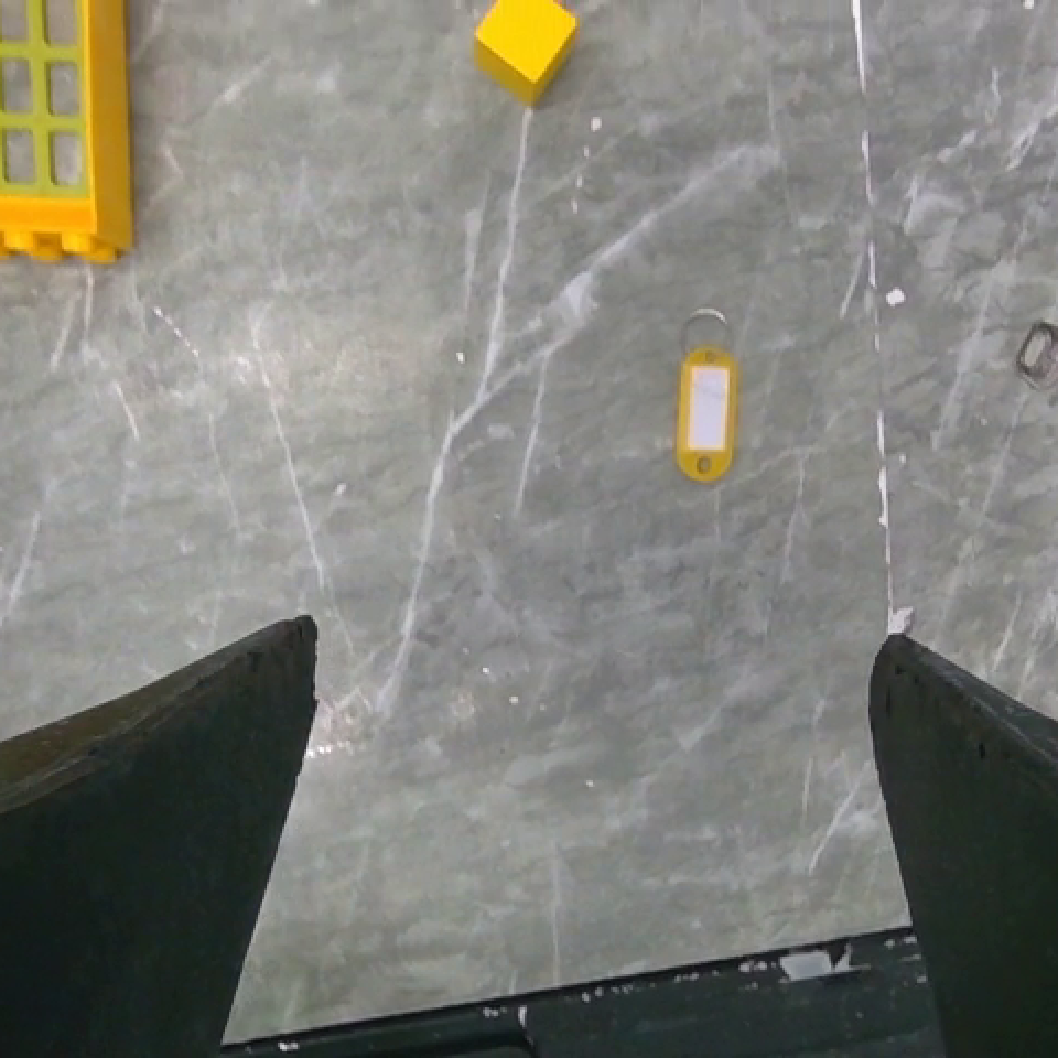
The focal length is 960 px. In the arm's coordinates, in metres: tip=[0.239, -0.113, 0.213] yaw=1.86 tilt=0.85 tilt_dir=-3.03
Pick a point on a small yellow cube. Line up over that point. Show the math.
Small yellow cube: pixel (525, 67)
Spot straight below the gripper: (510, 549)
Error right in the image ≈ 0.003 m
Error up in the image ≈ 0.160 m
Image right, in the arm's axes = (cos(yaw), sin(yaw)) = (cos(1.86), sin(1.86)) = (-0.285, 0.958)
Image up, in the arm's axes = (-sin(yaw), cos(yaw)) = (-0.958, -0.285)
Move = error right × image right + error up × image up = 0.003 × (-0.285, 0.958) + 0.160 × (-0.958, -0.285) = (-0.154, -0.043) m
Goal = tip + move = (0.239, -0.113) + (-0.154, -0.043) = (0.085, -0.156) m
Distance to move = √((-0.154)² + (-0.043)²) = 0.160 m
Lined up to begin with (within 0.02 m)? 0.160 ≥ 0.02, so no
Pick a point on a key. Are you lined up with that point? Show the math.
Key: pixel (1050, 369)
Spot straight below the gripper: (510, 549)
Error right in the image ≈ 0.212 m
Error up in the image ≈ 0.071 m
Image right, in the arm's axes = (cos(yaw), sin(yaw)) = (cos(1.86), sin(1.86)) = (-0.285, 0.958)
Image up, in the arm's axes = (-sin(yaw), cos(yaw)) = (-0.958, -0.285)
Move = error right × image right + error up × image up = 0.212 × (-0.285, 0.958) + 0.071 × (-0.958, -0.285) = (-0.128, 0.183) m
Goal = tip + move = (0.239, -0.113) + (-0.128, 0.183) = (0.111, 0.070) m
Distance to move = √((-0.128)² + 0.183²) = 0.223 m
Lined up (within 0.02 m)? 0.223 ≥ 0.02, so no
